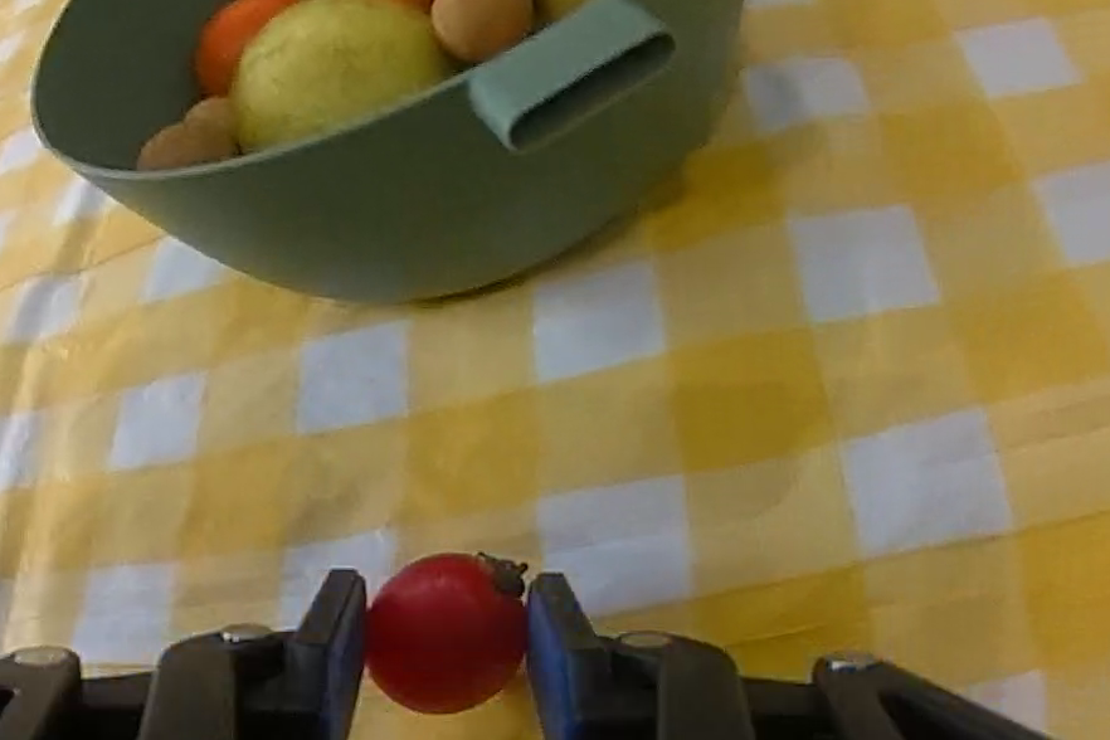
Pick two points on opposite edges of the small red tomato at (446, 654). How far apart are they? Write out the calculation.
Actual span: about 2.5 cm
Endpoints: (446, 553), (446, 715)
Span in the image = 715 - 553 = 162 px
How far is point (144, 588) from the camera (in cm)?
22.5
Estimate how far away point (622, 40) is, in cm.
14.2
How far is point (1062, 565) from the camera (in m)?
0.143
